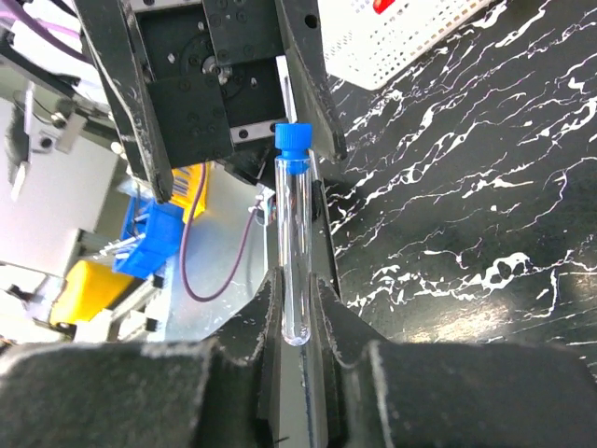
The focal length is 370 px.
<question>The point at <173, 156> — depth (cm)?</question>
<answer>Roughly 21.4 centimetres.</answer>
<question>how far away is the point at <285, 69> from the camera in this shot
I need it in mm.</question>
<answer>That's 221 millimetres.</answer>
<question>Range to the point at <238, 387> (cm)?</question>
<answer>I'd say 4.8 centimetres.</answer>
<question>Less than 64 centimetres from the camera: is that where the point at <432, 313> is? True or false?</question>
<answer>true</answer>
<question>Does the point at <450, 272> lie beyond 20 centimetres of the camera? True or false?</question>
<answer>true</answer>
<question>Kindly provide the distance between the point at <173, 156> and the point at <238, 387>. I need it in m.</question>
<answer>0.190 metres</answer>
